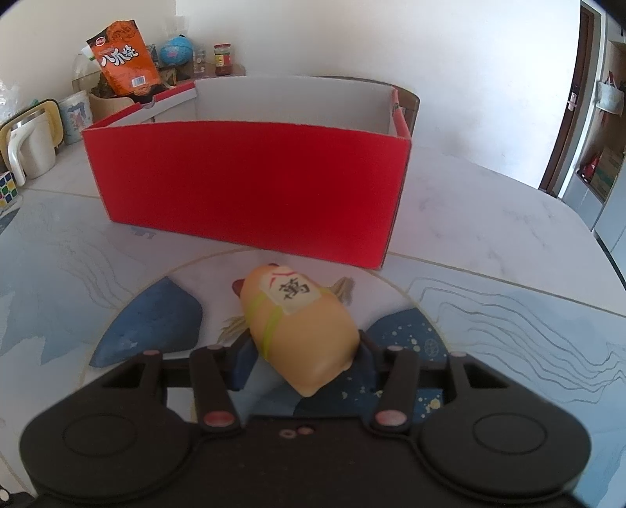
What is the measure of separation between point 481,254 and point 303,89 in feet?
0.916

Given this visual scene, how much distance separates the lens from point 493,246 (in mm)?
256

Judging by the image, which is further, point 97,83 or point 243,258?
point 97,83

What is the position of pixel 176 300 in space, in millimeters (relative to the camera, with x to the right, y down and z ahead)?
(-94, 24, 195)

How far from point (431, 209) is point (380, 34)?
86.9 centimetres

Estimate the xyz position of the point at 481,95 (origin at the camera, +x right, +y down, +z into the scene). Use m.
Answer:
(0.626, -0.617, 0.764)

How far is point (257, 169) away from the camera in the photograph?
7.11 inches

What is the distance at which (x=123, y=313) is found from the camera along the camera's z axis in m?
0.182

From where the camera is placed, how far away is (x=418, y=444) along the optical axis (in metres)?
0.048

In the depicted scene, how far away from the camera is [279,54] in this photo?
88.0cm

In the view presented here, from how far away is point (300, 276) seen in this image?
0.426ft

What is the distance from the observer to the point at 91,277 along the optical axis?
205 millimetres

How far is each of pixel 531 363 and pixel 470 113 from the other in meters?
1.017

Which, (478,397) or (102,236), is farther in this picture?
(102,236)

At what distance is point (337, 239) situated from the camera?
0.210 m

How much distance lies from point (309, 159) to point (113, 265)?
0.190 m

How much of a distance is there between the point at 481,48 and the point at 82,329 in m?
1.204

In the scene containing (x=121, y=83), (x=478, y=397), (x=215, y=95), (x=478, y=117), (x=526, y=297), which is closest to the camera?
(x=478, y=397)

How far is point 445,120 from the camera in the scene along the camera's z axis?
0.883m

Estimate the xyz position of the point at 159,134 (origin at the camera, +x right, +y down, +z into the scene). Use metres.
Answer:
(-0.105, -0.095, 0.172)

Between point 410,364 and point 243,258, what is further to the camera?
point 243,258

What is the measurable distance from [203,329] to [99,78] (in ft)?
2.995

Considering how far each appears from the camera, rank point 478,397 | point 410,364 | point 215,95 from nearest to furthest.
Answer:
point 478,397 → point 410,364 → point 215,95
